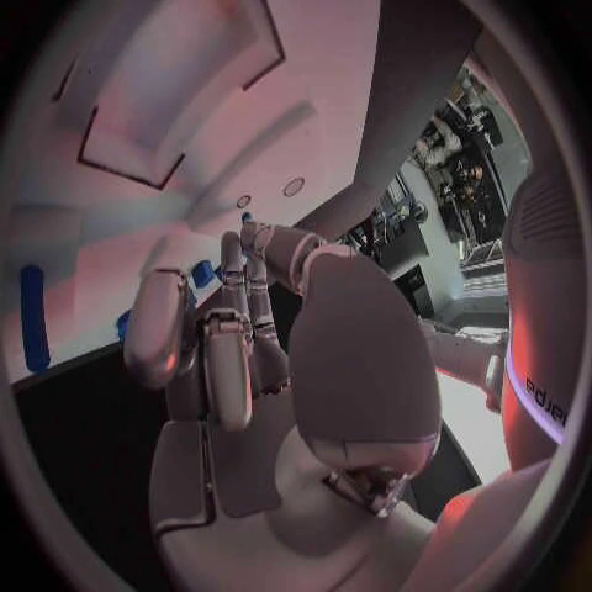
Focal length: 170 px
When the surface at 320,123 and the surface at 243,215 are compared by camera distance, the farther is the surface at 243,215.
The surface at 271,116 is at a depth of seventy-three millimetres.
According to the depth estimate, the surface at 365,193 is three hundred eleven millimetres from the camera.
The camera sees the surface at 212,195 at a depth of ninety-nine millimetres.
